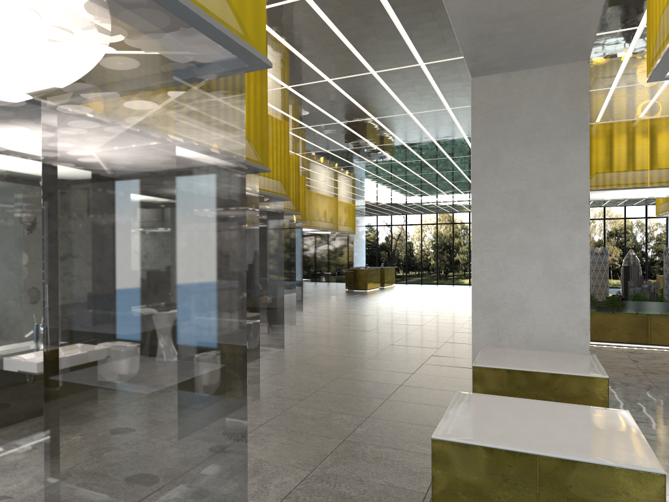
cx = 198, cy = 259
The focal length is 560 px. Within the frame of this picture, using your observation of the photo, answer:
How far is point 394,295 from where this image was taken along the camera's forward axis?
1344 inches

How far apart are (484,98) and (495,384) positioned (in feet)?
16.7

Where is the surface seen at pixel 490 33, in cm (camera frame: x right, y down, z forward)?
(387, -299, 739)

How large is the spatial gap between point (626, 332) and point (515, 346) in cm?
856

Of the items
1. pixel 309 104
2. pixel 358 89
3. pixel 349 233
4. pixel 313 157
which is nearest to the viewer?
pixel 358 89

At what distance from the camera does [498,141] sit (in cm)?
903

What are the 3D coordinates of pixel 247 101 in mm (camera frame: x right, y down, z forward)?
(775, -2503, 8847)

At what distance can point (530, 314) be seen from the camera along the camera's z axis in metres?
8.82

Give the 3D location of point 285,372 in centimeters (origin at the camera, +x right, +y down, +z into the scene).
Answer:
(179, 235, 1154)

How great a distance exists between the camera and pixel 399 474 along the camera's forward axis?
6.19 m

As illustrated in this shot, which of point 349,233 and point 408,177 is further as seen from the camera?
point 349,233

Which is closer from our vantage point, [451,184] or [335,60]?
[335,60]

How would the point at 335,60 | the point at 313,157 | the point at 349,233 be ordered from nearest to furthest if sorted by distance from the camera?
the point at 335,60 → the point at 313,157 → the point at 349,233

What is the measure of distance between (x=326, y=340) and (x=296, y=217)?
28.2ft

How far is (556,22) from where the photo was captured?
23.1 ft

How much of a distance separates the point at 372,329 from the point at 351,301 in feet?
37.5

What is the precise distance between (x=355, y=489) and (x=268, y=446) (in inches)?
60.1

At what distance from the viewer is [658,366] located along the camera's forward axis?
39.8 feet

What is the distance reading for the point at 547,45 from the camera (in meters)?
7.81

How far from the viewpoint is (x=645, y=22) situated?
8426 mm

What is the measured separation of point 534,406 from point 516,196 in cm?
528

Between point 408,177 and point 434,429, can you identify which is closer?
point 434,429

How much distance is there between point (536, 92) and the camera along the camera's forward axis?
8.75 metres
